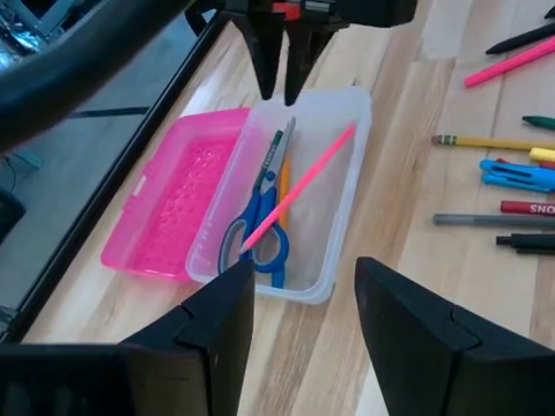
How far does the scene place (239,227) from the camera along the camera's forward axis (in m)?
0.364

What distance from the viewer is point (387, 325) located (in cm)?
8.3

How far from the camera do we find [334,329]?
28.3cm

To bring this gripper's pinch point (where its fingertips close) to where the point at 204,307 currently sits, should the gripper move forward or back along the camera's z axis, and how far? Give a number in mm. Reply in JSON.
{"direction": "back", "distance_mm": 37}

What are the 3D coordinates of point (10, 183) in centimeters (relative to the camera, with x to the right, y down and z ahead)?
(-194.5, -18.1, 268.4)

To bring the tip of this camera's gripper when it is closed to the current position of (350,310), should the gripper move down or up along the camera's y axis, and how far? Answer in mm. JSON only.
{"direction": "down", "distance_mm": 58}

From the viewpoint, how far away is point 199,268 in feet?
1.107

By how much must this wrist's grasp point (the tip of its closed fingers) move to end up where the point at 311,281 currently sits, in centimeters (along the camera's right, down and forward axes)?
(1.9, 4.1, 20.2)

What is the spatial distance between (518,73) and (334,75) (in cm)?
19.0

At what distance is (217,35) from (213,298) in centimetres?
66.6

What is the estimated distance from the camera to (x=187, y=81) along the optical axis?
61.0cm

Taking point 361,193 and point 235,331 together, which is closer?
point 235,331

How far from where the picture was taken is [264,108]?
415 mm

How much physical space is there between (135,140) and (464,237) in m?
0.452

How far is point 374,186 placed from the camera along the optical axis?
33.9cm

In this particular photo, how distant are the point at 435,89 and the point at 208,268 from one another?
28.0 centimetres

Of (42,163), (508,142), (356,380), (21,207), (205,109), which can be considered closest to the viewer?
(356,380)

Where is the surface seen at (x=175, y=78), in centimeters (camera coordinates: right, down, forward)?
(-16.5, -21.0, 60.3)

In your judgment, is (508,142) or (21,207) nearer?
(508,142)

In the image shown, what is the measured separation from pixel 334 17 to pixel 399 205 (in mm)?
155

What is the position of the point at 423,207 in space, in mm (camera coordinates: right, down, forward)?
(119, 0, 307)

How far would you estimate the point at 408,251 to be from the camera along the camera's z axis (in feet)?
0.956

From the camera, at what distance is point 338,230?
0.293 meters

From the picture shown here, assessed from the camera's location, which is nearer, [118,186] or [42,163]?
[118,186]

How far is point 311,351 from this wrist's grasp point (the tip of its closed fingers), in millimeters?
194

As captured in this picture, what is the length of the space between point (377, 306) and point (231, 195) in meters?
0.300

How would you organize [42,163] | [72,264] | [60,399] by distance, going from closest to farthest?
[60,399], [72,264], [42,163]
